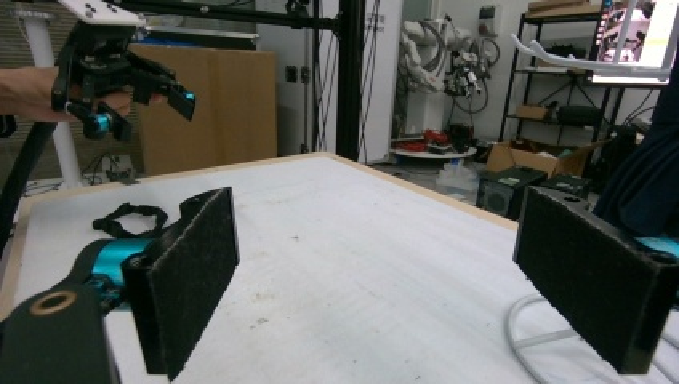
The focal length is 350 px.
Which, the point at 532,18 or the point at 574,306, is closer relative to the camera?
the point at 574,306

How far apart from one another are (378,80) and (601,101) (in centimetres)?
174.8

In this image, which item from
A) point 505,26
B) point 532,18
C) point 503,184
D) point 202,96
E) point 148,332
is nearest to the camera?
point 148,332

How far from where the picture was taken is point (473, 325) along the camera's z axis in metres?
0.287

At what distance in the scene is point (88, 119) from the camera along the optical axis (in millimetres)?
326

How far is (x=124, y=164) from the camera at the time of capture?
221.8 cm

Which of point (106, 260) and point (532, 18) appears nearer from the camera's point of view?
point (106, 260)

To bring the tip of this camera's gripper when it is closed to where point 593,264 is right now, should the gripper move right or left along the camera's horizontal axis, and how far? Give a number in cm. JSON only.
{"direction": "right", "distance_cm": 4.4}

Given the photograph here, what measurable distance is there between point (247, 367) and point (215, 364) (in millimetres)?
23

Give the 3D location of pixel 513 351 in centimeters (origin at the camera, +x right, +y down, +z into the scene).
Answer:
(13.2, 12.2, 26.3)

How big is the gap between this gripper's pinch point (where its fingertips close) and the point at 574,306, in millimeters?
59

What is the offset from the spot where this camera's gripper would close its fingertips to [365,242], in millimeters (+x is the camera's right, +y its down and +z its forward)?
(22, 54, 302)

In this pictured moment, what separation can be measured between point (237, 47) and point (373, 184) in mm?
1833

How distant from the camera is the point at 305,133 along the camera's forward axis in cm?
235.1

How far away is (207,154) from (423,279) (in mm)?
1843

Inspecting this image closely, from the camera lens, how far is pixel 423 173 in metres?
2.842

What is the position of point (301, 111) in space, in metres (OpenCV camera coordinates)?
(-0.259, -0.543, 2.367)

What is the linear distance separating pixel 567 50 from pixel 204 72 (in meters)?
2.659

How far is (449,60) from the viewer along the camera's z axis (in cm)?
308.1

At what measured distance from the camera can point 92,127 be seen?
0.326 meters

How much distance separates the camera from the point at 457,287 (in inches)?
13.25

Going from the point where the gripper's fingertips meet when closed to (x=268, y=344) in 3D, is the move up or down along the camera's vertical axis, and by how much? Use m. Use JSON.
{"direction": "down", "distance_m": 0.109}

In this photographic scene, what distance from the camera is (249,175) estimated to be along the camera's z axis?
641mm

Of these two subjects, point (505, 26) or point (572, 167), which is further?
point (505, 26)

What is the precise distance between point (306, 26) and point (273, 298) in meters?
1.299

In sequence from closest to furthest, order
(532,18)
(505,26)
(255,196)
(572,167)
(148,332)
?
(148,332) < (255,196) < (572,167) < (532,18) < (505,26)

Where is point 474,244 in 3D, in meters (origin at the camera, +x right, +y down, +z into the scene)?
(0.163, 0.064, 0.420)
